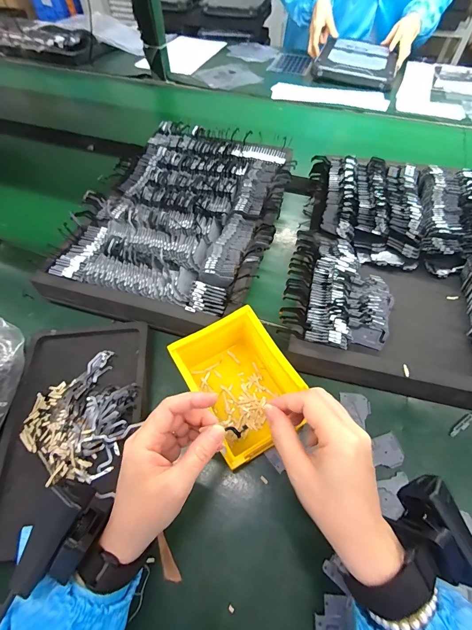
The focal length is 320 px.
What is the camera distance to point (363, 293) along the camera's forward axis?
408 mm

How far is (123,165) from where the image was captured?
0.570 meters

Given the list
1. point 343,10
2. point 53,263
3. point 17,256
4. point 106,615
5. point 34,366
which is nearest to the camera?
point 106,615

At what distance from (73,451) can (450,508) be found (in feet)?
1.150

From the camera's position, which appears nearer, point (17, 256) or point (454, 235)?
point (454, 235)

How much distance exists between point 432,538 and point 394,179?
1.641 feet

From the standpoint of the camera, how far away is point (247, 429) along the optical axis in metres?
0.359

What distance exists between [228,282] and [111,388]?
196 millimetres

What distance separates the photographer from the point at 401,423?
1.180 feet

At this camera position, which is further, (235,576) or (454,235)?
(454,235)

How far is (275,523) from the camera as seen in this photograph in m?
0.320

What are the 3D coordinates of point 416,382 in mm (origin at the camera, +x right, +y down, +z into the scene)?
(195, 73, 341)

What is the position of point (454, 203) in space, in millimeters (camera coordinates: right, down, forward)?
(336, -172, 486)

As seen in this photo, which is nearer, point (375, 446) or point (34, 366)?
point (375, 446)

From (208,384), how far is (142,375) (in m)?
0.081

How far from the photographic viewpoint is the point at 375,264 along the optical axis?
463mm

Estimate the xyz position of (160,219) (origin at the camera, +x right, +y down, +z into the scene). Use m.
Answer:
(-0.118, -0.148, 0.491)

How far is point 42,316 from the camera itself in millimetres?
456

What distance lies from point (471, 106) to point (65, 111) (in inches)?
60.01

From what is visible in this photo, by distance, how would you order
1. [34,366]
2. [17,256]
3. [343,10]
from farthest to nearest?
[343,10] > [17,256] > [34,366]

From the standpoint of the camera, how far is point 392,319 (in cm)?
41.5

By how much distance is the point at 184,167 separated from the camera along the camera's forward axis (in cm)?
55.3

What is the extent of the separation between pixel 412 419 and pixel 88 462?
0.363m
